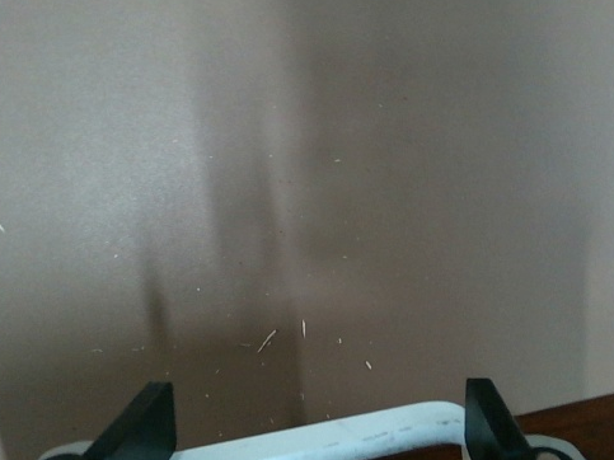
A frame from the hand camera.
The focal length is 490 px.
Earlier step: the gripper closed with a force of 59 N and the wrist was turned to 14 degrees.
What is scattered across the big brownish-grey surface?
It is dotted with small pale specks and slivers of debris.
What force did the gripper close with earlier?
The gripper closed with a force of 59 N.
How big is the depth gap between the spot at (399, 393) and the spot at (159, 195)? In cm, please. A rough figure will do. Answer in a sentence.
My estimate is 4 centimetres.
Camera distance of the spot at (557, 445)? In cm, please. A rough figure will do. Answer in a sentence.
Its depth is about 18 centimetres.
Is the spot at pixel (320, 446) nearer to the point the photo was taken from than the spot at (4, 395)? Answer yes or no.
Yes
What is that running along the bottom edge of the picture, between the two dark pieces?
A white bar with rounded ends
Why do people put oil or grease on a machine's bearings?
It reduces friction and wear between the moving parts.
What is the depth value of the spot at (9, 107)? In cm, please. A rough figure will do. Tell me briefly.
Close to 25 centimetres.
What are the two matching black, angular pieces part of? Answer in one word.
Gripper
